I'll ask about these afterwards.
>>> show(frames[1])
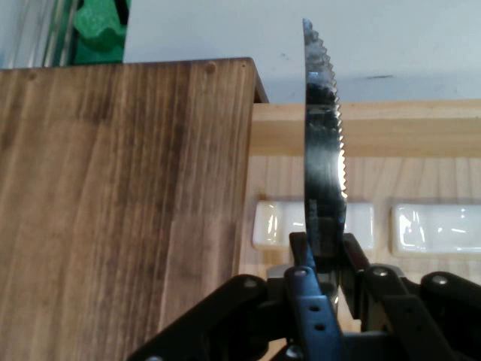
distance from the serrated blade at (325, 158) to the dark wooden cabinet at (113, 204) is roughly 22.4 cm
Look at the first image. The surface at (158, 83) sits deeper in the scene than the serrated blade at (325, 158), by 20.0 cm.
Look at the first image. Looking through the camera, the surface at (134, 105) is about 36.7 cm away.
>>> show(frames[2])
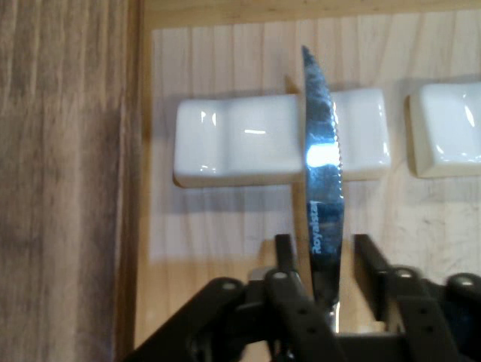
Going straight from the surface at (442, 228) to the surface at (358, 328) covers 6.4 cm.
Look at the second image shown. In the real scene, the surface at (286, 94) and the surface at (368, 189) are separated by 6.7 cm, point to point.
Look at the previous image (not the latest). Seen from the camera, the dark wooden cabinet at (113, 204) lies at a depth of 34.8 cm.
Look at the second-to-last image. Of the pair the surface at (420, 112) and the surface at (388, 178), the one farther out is the surface at (388, 178).
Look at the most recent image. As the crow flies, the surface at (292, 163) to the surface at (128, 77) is 10.0 cm.
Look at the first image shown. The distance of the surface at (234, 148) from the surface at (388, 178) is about 16.1 cm.
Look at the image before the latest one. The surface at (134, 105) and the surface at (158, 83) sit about 2.7 cm from each other.
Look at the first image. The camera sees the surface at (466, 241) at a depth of 36.8 cm.
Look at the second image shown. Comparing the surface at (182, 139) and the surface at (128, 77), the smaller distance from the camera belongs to the surface at (128, 77).
